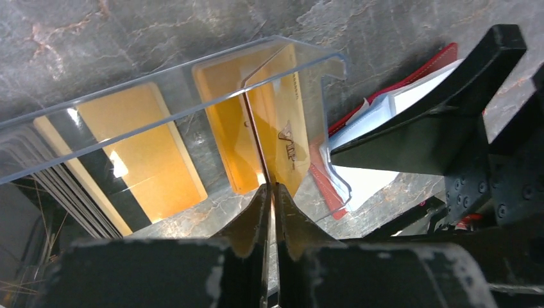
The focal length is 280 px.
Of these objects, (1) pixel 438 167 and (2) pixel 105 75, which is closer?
(2) pixel 105 75

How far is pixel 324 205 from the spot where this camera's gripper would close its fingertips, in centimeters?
12.7

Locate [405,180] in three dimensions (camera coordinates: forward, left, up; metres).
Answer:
(0.306, -0.143, -0.028)

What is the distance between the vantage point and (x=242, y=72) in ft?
0.460

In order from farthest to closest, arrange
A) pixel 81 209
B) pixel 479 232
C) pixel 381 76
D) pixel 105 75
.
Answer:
pixel 381 76 → pixel 81 209 → pixel 105 75 → pixel 479 232

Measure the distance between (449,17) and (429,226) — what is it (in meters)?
0.281

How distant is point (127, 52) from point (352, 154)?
14.9 centimetres

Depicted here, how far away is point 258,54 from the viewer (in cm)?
15.2

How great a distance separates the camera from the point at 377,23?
0.192m

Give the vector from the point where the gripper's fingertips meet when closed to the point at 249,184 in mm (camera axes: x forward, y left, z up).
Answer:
(36, 16, -1)

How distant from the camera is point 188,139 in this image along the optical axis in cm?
17.3

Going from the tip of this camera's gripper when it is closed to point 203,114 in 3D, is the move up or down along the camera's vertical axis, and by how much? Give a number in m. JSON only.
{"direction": "up", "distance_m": 0.043}

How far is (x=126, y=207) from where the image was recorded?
17.0 centimetres

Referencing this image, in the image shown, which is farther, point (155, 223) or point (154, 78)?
point (155, 223)

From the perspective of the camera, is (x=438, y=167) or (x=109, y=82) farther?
(x=438, y=167)

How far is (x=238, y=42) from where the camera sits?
157 mm

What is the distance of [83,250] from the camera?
3.3 centimetres

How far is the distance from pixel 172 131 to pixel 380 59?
15.8 centimetres

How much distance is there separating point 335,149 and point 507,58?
0.107 meters

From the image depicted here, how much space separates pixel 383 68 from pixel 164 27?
0.520 ft

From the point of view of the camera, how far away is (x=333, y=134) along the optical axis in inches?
8.73

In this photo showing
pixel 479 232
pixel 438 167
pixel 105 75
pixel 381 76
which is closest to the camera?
pixel 479 232

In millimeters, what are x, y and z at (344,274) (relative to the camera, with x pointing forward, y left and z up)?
(31, -8, -13)

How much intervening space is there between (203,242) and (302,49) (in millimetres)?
143

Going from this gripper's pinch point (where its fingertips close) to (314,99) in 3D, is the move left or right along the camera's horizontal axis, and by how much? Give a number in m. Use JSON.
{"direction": "right", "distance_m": 0.028}

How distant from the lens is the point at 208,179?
194 millimetres

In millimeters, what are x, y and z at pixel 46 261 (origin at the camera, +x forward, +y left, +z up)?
(163, 137, -63)
